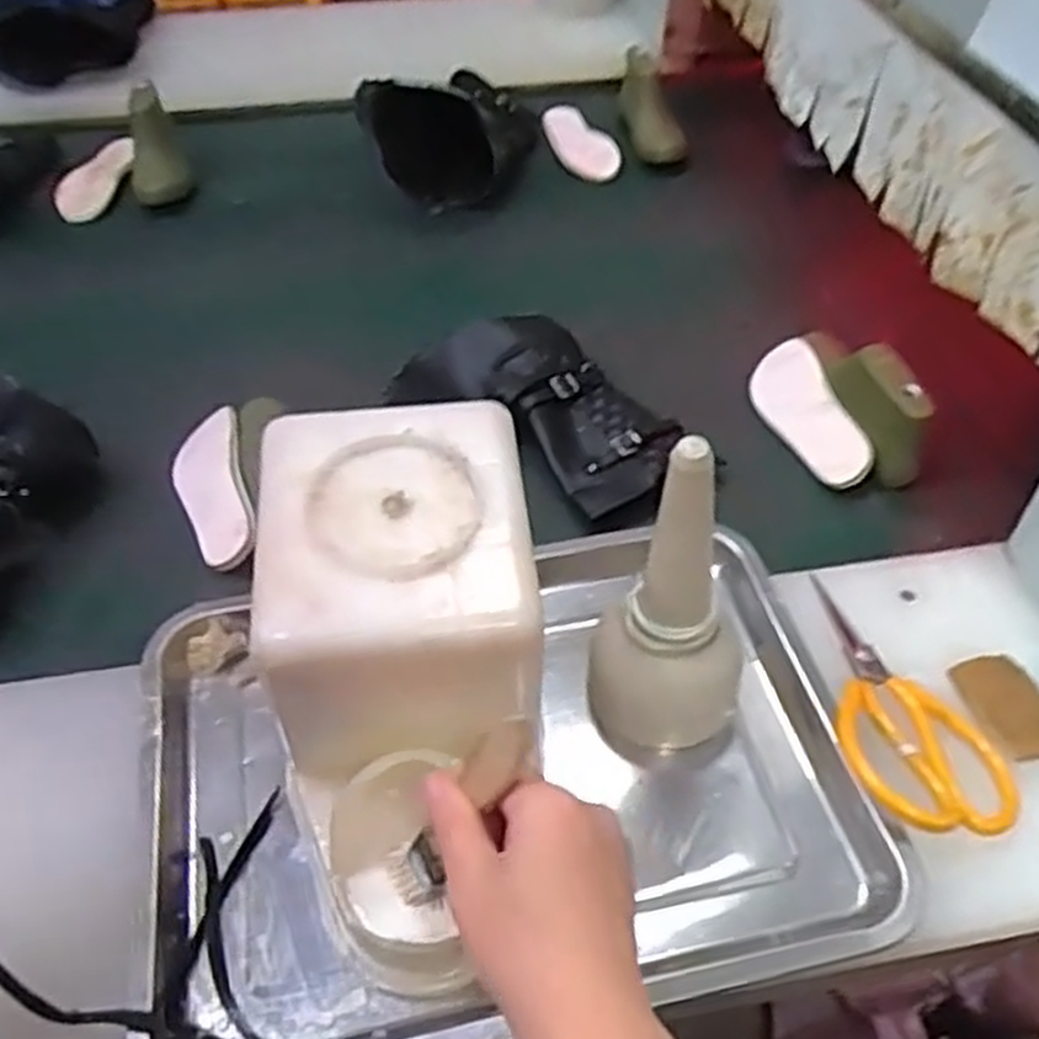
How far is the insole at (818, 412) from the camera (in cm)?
80.9
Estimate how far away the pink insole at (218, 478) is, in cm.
74.2
